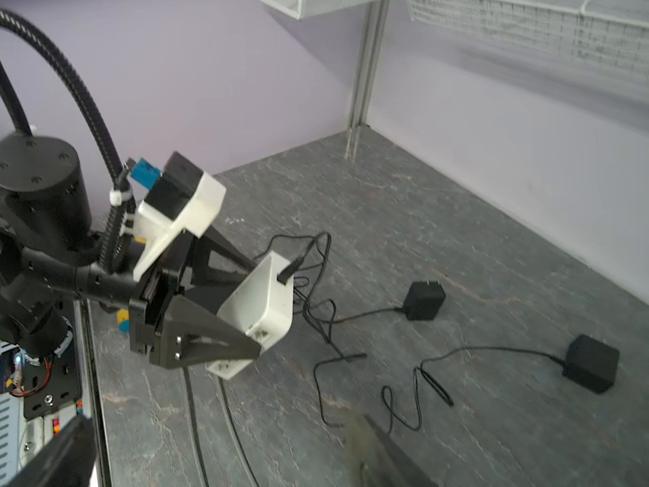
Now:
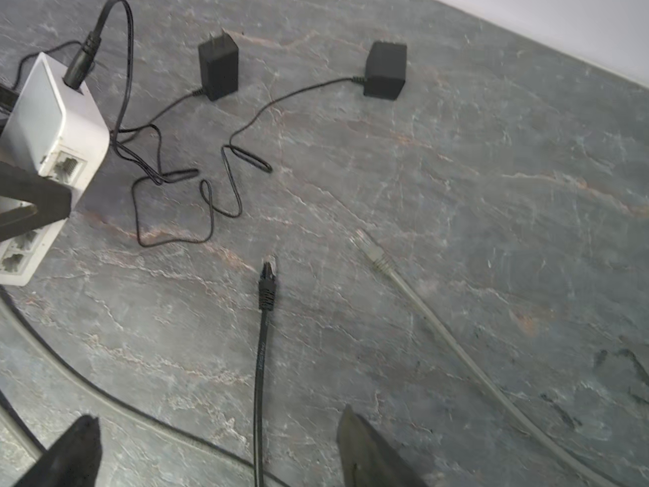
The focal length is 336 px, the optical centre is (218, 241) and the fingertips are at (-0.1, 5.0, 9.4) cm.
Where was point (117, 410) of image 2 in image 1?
out of view
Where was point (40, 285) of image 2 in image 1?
[247, 399]
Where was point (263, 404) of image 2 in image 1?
out of view
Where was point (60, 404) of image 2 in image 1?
out of view
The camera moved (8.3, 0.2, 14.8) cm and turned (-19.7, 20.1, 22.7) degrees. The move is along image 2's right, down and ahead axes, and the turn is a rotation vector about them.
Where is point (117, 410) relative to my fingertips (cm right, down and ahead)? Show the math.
In image 1: out of view, so can't triangulate
Estimated depth ≈ 25.0 cm
Right of the camera ≈ -7.5 cm
Down from the camera ≈ 11.8 cm
From the fingertips = (right, down, depth) − fingertips = (-7.5, 11.8, 25.0) − (-0.1, 5.0, 9.4) = (-7.4, 6.8, 15.6) cm
Between the fingers? no
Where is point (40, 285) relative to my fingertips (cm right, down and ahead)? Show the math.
In image 1: (247, 399)
Lens distortion: small
With the camera's turn undone = (247, 399) rotated by (19.7, -20.1, -22.7) degrees = (165, 277)
Shift in x = 165 − 40 = 125 px
Pixels from centre = 165 − 218 = -53 px
Depth = (focal length × move right − pixels from centre × move ahead) ÷ shift = (336 × 8.3 − (-53) × 14.8) ÷ 125 = (2788.8 − (-784.4)) ÷ 125 = 3573.2 ÷ 125 = 28.6 cm
Right of the camera ≈ -15.2 cm
Down from the camera ≈ 3.5 cm
From the fingertips = (right, down, depth) − fingertips = (-15.2, 3.5, 28.6) − (-0.1, 5.0, 9.4) = (-15.1, -1.5, 19.2) cm
Between the fingers? no
